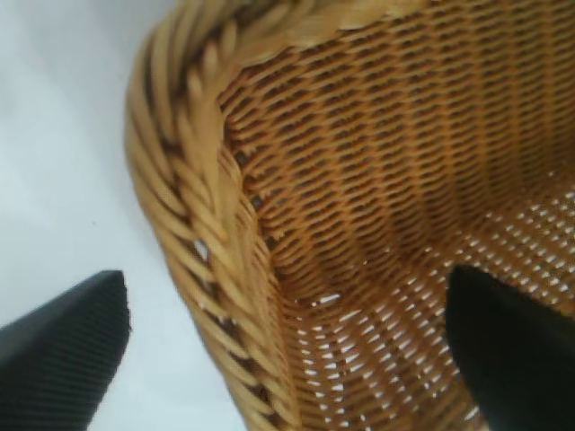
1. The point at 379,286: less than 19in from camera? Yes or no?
Yes.
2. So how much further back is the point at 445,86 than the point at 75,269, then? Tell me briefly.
Close to 1.3in.
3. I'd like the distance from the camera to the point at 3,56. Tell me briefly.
About 6.1in from the camera.
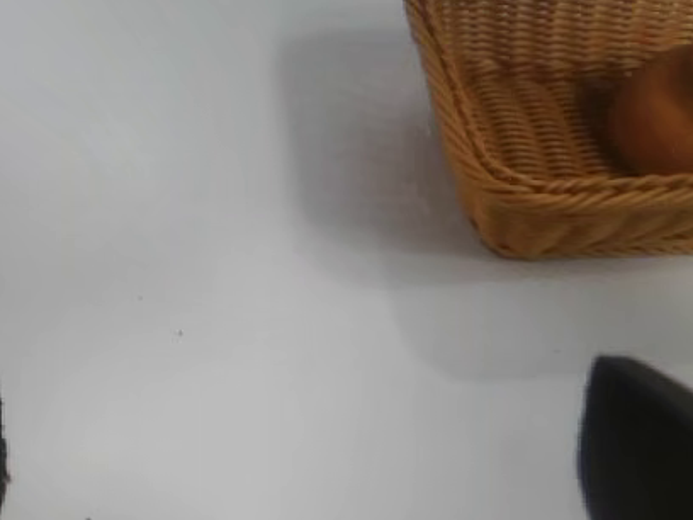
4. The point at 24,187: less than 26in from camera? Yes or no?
Yes.
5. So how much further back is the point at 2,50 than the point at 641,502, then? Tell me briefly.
Close to 16.4in.
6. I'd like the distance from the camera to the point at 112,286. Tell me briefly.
About 16.9in from the camera.
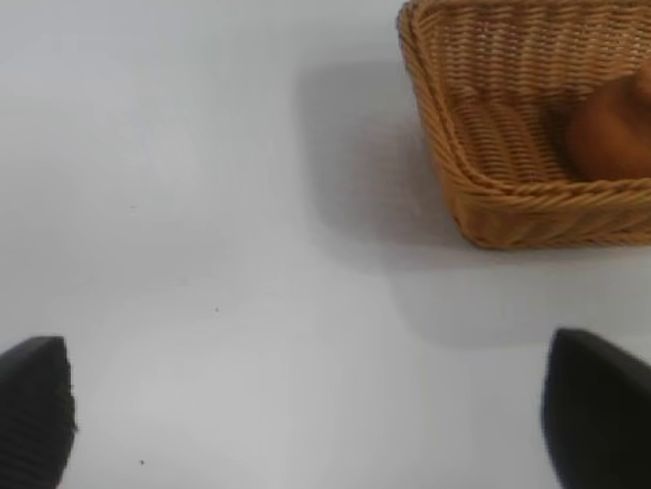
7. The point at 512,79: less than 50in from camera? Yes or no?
Yes.
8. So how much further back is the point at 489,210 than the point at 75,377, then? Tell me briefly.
Close to 10.6in.
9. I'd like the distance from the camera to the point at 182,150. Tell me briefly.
About 19.6in from the camera.
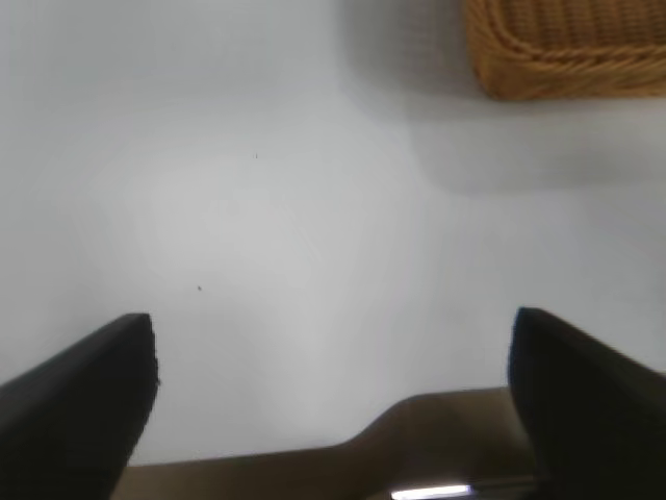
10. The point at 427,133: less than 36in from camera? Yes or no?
Yes.
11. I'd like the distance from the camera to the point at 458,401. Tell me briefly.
About 12.7in from the camera.
